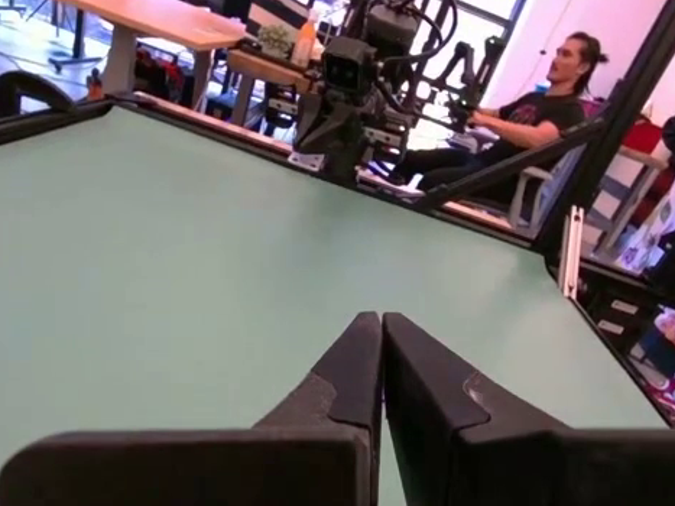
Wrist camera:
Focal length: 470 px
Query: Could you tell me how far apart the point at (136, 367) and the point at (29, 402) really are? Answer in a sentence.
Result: The point at (136, 367) and the point at (29, 402) are 6.0 centimetres apart.
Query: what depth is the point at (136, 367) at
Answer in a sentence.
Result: From the viewpoint of this photo, the point at (136, 367) is 28.9 centimetres away.
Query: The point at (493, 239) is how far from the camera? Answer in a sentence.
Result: The point at (493, 239) appears at a camera distance of 81.9 centimetres.
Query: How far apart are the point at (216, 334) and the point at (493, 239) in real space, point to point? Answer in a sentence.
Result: The real-world distance between the point at (216, 334) and the point at (493, 239) is approximately 60.4 centimetres.
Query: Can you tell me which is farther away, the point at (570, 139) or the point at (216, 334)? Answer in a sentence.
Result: When the point at (570, 139) and the point at (216, 334) are compared by camera distance, the farther is the point at (570, 139).
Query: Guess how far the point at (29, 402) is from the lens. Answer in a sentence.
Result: The distance between the lens and the point at (29, 402) is 24.2 centimetres.
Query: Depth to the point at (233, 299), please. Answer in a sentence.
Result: In camera coordinates, the point at (233, 299) has a depth of 39.0 centimetres.
